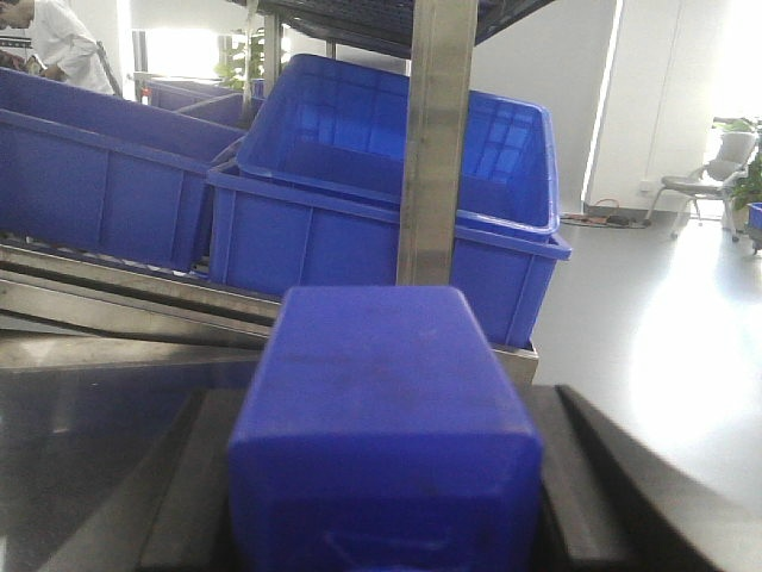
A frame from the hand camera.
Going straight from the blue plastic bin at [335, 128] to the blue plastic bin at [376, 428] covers 97.5 centimeters.
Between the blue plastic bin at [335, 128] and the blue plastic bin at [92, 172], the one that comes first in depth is the blue plastic bin at [92, 172].
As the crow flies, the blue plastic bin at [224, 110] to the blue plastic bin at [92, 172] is 60.8 centimeters.
